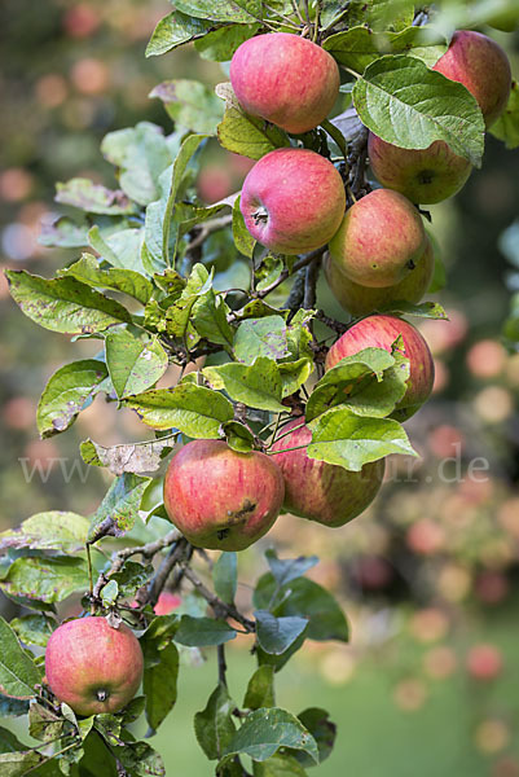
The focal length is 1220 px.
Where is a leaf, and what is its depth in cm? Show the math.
Position in the image: (418, 108)
Edges: (359, 79), (483, 137)
Apparent span = √((483 - 359)² + (137 - 79)²) = 137 px
Real span ≈ 8.1 cm
Depth = focal length · real span / apparent span = 1220 · 8.1 / 137 = 72.1 cm
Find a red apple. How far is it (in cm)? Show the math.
Position in the image: (221, 495)
Edges: (165, 481), (280, 509)
Apparent span = √((280 - 165)² + (509 - 481)²) = 118 px
Real span ≈ 6.9 cm
Depth = focal length · real span / apparent span = 1220 · 6.9 / 118 = 71.3 cm
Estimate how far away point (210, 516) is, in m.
0.706
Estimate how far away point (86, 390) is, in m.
0.775
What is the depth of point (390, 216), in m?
0.738
